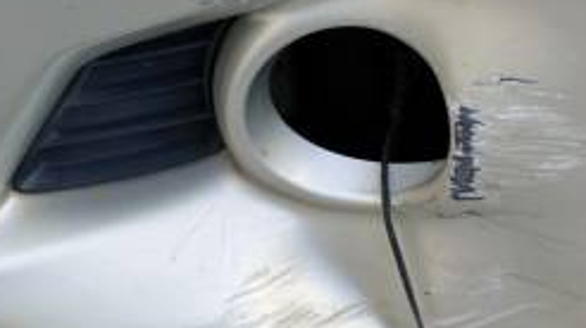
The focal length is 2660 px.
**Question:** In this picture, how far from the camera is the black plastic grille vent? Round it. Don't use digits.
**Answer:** One hundred thirty-eight centimetres

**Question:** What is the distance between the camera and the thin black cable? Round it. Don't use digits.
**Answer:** One hundred forty-three centimetres

